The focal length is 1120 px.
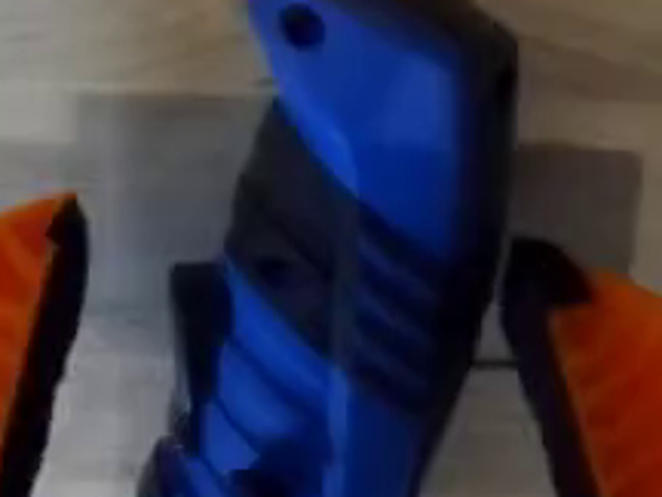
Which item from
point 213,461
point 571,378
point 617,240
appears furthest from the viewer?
point 617,240

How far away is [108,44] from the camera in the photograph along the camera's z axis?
0.197m

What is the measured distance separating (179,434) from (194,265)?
3.2 centimetres

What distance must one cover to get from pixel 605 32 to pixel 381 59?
5.6 centimetres

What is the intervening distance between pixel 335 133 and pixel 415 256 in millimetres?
24

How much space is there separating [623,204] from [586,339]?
0.204 feet

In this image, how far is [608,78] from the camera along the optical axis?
203 millimetres

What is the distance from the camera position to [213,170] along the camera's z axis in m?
0.209

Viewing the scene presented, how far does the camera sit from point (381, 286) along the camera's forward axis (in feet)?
0.586

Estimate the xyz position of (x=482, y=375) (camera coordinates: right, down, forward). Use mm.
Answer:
(31, 26, 233)

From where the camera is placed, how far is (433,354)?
0.188 metres

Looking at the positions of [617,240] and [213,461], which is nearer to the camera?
[213,461]

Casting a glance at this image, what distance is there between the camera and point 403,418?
191 mm

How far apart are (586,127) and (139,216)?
0.085m

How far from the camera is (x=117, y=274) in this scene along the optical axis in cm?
21.9

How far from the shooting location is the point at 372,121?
0.548 feet

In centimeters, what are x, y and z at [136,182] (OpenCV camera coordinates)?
(-3.7, -1.3, 21.0)

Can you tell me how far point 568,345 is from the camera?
159 millimetres

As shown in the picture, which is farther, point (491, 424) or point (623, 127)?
point (491, 424)

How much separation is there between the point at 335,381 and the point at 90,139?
0.213 feet

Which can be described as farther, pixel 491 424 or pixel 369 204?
pixel 491 424

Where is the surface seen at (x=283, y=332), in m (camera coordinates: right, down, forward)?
(-0.008, 0.014, 0.183)

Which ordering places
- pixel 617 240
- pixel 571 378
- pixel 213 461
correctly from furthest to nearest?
pixel 617 240, pixel 213 461, pixel 571 378
